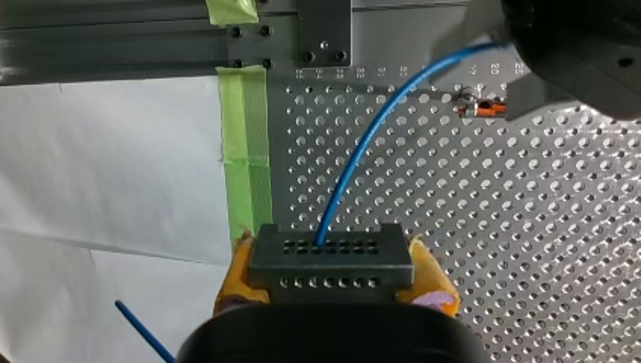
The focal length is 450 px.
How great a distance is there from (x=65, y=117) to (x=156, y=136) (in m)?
0.11

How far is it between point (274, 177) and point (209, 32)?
0.16 m

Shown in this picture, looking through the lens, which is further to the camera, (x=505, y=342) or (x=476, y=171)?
(x=505, y=342)

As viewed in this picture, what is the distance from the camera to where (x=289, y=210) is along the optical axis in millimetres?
479

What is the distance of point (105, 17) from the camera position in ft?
1.57

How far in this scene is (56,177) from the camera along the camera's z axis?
0.54 meters

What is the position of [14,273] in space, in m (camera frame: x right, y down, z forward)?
(-0.397, 0.101, 0.588)

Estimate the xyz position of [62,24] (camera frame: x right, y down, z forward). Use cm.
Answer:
(-27.9, -18.2, 48.9)

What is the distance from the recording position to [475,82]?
0.41m

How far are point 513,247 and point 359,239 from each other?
0.36 metres

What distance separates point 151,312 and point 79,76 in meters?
0.28

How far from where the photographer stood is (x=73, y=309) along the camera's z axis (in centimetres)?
58.5

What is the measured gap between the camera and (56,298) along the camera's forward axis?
0.59m

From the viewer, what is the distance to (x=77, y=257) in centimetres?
56.0

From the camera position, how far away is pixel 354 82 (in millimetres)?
434

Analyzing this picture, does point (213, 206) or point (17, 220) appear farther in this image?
point (17, 220)

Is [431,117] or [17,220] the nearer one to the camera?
[431,117]

